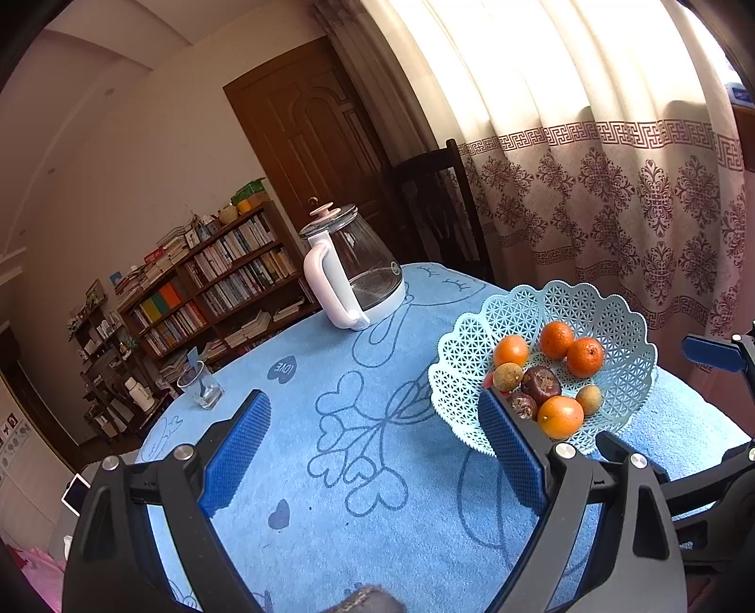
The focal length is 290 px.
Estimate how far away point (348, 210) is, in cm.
44.3
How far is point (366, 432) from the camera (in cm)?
29.8
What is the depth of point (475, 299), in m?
0.409
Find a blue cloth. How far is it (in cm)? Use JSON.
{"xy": [357, 488], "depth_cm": 24.0}
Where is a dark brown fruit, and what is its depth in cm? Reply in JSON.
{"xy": [541, 384], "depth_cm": 21.7}
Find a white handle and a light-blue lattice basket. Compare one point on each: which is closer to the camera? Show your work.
White handle: pixel (344, 320), depth: about 43.0 cm
Light-blue lattice basket: pixel (622, 341), depth: about 20.2 cm
Compare the depths: 20.2 < 43.0
Answer: light-blue lattice basket
